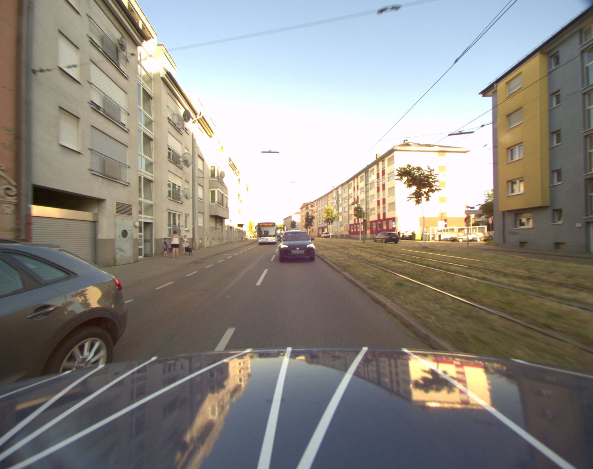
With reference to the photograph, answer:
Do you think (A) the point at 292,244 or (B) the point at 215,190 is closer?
(A) the point at 292,244

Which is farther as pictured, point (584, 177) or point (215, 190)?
point (215, 190)

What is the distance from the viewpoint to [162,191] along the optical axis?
14.4 meters

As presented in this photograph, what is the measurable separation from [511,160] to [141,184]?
2825cm

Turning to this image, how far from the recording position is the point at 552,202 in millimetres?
16817

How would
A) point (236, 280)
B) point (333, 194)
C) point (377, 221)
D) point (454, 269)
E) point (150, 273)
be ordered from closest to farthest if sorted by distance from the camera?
point (236, 280)
point (454, 269)
point (150, 273)
point (377, 221)
point (333, 194)

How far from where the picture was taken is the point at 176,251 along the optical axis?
44.7ft

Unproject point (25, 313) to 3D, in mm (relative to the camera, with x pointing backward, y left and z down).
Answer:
(-1669, 2106, 613)

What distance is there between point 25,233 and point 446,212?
160 ft

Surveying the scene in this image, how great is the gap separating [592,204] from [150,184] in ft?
92.8

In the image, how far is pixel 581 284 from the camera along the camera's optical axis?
6020 millimetres

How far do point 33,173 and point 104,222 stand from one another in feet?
10.4

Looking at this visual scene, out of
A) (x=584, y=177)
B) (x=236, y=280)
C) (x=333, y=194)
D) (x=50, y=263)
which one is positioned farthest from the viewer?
(x=333, y=194)

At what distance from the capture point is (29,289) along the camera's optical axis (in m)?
1.82

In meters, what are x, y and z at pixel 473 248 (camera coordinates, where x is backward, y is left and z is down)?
(-21.89, -16.79, 1.33)

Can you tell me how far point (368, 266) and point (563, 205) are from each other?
17.4m

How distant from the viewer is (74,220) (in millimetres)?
8532

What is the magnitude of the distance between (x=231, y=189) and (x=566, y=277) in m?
33.6

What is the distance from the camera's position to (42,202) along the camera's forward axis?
9381 mm

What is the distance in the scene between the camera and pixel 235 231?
121 feet

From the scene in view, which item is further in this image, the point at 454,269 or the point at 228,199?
the point at 228,199

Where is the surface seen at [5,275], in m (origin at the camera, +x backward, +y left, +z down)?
(-1.68, 2.28, 0.32)

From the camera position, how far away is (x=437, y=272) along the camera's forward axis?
7659mm
